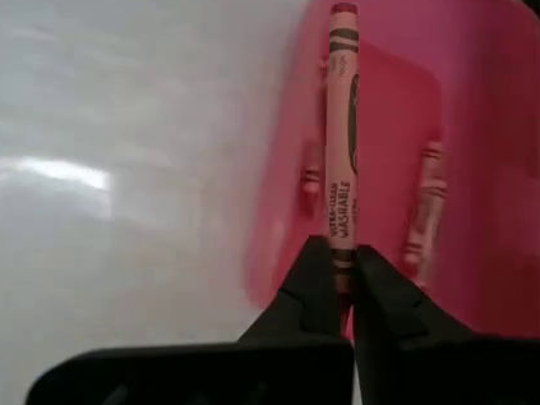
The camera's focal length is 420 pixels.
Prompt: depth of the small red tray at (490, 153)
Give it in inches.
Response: Estimated at 9.2 inches.

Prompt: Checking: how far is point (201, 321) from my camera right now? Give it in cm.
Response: 17.3 centimetres or so.

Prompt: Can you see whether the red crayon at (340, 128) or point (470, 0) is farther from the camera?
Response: The more distant is point (470, 0).

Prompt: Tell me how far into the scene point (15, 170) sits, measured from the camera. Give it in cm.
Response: Around 17.1 centimetres.

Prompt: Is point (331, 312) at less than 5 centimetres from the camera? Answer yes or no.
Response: No.

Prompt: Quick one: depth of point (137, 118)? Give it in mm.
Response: It's about 190 millimetres away.

